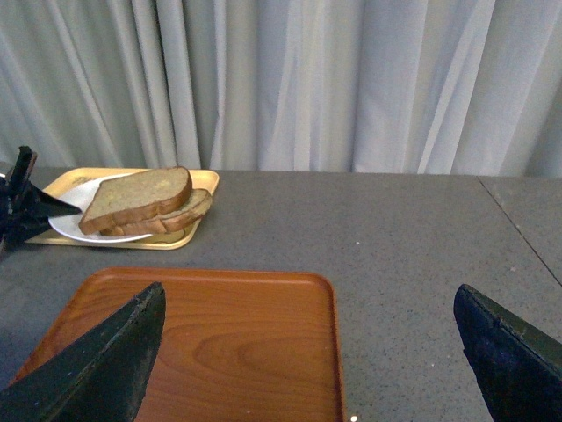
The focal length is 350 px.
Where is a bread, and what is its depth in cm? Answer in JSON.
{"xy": [137, 197], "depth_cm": 47.8}
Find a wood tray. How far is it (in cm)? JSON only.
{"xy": [205, 179], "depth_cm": 66.0}
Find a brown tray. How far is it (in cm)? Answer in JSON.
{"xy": [248, 352], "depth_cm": 35.4}
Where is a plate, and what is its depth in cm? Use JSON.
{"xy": [79, 197], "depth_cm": 57.0}
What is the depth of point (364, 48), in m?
0.549
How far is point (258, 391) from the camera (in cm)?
32.0
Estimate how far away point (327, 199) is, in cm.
60.5
